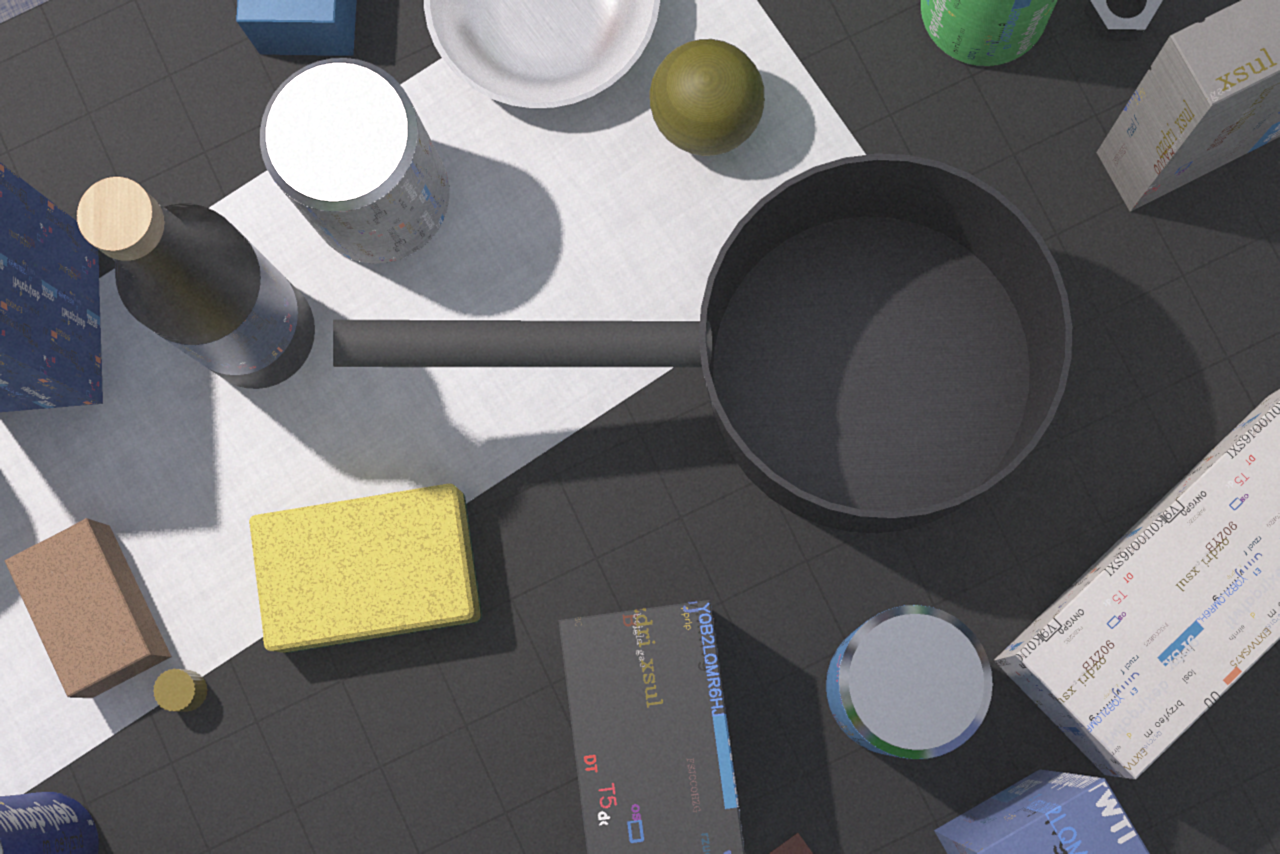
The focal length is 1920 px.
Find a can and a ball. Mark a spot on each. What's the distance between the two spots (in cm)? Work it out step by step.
Can: pixel (910, 683), depth ≈ 82.4 cm
Ball: pixel (707, 97), depth ≈ 93.7 cm
Offset in the image plane ≈ 28.4 cm
Depth offset = 93.7 - 82.4 = 11.3 cm
Distance = sqrt(offset in the image plane^2 + depth offset^2) = sqrt(28.4^2 + 11.3^2) = 30.6 cm
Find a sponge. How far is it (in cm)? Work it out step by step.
Pixel: (365, 568)
Edges: (257, 585), (472, 551)
Apparent size = sqrt((472 - 257)^2 + (585 - 551)^2) = 218 px
True size ≈ 10.6 cm
Distance from the camera = focal length * true size / apparent size = 1920 * 10.6 / 218 = 93.4 cm
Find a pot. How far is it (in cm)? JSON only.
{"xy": [833, 342], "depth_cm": 96.8}
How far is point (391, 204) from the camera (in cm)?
90.2
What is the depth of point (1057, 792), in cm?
81.2
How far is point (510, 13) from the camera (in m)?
1.00
